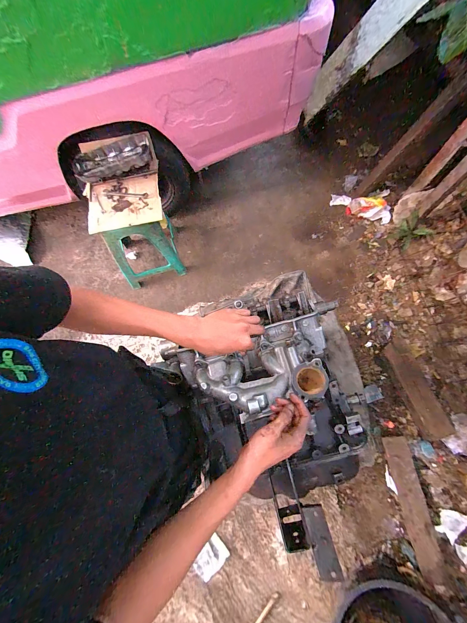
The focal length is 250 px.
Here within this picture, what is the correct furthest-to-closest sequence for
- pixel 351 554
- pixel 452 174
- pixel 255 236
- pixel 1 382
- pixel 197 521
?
pixel 255 236 → pixel 351 554 → pixel 452 174 → pixel 197 521 → pixel 1 382

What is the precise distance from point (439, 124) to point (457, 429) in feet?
4.309

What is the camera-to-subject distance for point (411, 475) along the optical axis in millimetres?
1071

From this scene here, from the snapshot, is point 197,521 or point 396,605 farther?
point 396,605

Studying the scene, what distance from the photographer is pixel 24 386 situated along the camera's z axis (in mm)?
244

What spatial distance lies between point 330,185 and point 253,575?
2068 millimetres

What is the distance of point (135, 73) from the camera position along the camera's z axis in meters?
0.826

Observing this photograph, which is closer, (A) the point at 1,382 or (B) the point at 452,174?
(A) the point at 1,382

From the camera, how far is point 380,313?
1.306 meters

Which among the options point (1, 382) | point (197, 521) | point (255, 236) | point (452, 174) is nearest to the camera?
point (1, 382)

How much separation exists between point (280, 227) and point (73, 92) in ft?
3.578

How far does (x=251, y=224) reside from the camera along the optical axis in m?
1.522

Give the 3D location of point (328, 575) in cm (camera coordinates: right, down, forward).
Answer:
(16.6, 46.1, 43.8)

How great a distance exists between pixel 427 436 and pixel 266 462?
109.7 centimetres

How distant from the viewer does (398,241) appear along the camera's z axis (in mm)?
1293

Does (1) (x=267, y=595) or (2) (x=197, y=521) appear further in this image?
(1) (x=267, y=595)

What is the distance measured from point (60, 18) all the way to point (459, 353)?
5.978ft

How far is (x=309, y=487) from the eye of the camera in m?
0.597

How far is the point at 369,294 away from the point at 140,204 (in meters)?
1.196

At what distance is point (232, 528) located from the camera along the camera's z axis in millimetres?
1141

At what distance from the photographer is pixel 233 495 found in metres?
0.361

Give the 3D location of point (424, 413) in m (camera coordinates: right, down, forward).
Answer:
(0.853, 0.453, 1.120)

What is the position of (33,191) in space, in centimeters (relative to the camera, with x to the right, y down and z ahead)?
(-93.7, -56.1, 117.6)
